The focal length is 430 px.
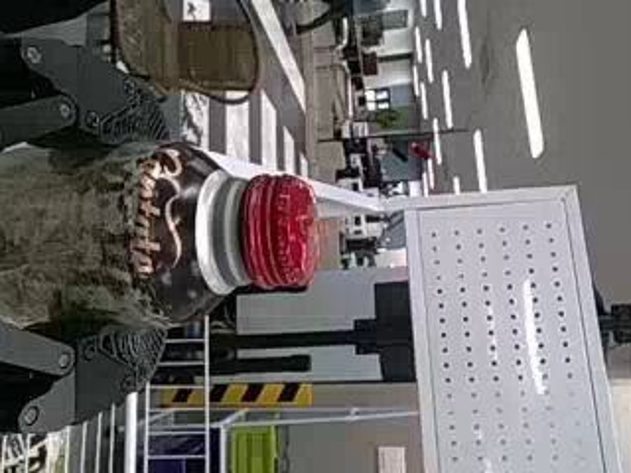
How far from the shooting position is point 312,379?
2.083 meters

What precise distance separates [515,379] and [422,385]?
9.7 cm

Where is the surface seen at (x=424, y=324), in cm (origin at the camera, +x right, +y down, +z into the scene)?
(12.1, 9.7, 46.9)

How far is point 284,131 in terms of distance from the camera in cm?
527.8

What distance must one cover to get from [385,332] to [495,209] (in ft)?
2.920

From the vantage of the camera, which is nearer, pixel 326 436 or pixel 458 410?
pixel 458 410

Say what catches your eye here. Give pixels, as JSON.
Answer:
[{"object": "red-capped bottle", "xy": [280, 231]}]

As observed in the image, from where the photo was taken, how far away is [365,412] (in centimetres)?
182.1

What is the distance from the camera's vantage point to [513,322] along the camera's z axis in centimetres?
45.4

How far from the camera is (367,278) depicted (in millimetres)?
2197

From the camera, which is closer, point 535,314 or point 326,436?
point 535,314

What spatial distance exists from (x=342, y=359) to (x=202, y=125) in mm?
1857

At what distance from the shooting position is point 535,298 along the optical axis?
0.455 metres

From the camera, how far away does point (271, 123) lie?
15.419 ft

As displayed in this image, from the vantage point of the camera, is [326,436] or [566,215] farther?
[326,436]

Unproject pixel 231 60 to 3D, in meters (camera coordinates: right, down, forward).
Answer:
(-0.351, -0.741, 1.788)

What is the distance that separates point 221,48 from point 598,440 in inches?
71.69

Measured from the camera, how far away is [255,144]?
13.260ft
